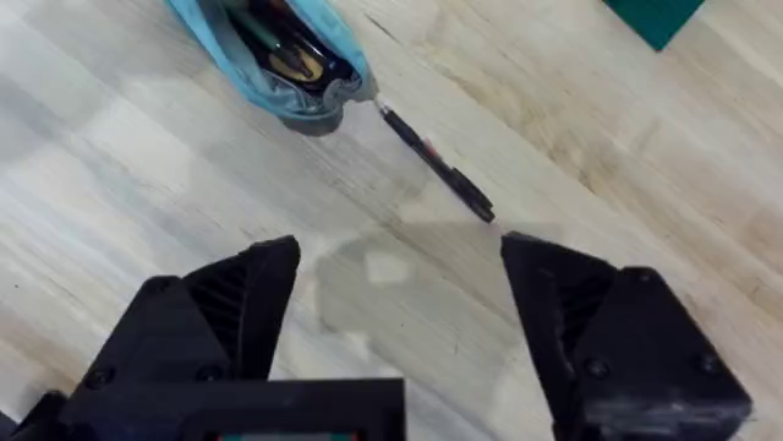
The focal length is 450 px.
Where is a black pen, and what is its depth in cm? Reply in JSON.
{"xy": [434, 164], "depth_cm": 38.4}
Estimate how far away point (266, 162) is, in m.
0.380
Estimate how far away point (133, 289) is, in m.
0.375
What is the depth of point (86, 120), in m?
0.374
